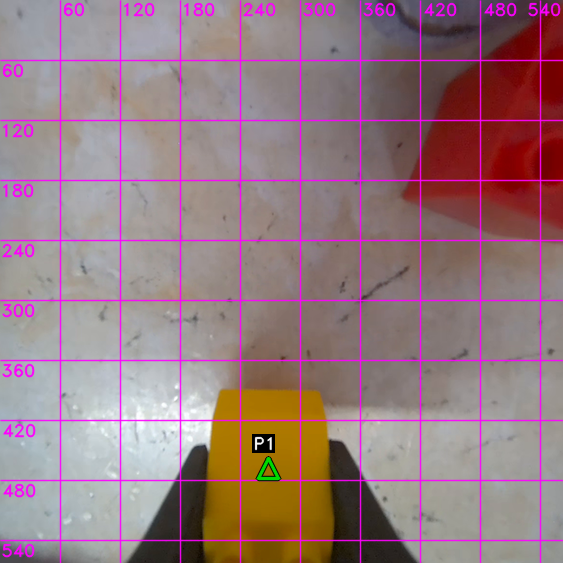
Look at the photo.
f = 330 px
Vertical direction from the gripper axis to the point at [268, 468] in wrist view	up
